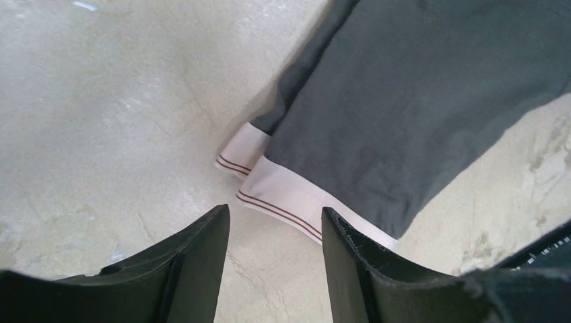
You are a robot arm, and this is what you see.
Measured in 3D, the distance from the spot at (100, 186) to the spot at (215, 45) is 112 millimetres.
The camera sees the spot at (361, 43) at a depth of 181 millimetres.
In this photo, of the spot at (400, 206) and the spot at (147, 161), the one closer to the camera is the spot at (147, 161).
The spot at (483, 184) is at a depth of 260 millimetres.
